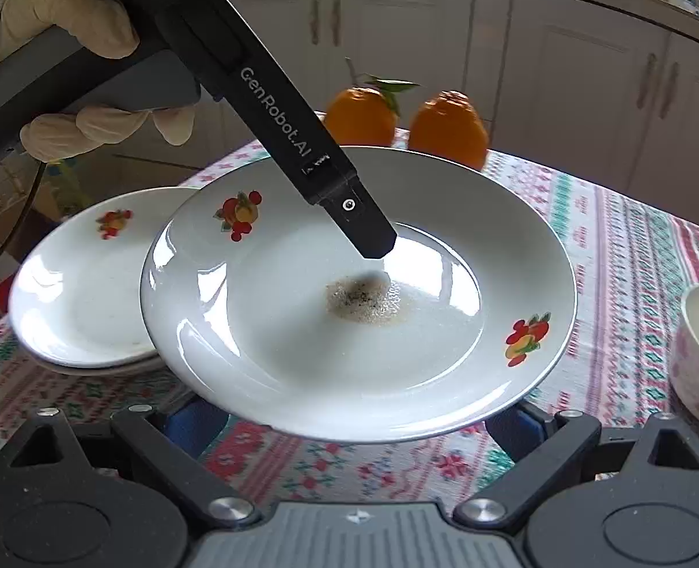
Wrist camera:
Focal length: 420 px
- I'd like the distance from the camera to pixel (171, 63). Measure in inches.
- Approx. 5.9 inches
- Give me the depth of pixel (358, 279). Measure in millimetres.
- Approx. 178 millimetres
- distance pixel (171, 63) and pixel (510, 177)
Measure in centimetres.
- Approx. 38.5 centimetres
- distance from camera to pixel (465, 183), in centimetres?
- Approx. 19.3 centimetres
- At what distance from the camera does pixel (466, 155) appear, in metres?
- Approx. 0.374 metres
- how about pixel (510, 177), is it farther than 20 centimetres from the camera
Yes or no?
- Yes
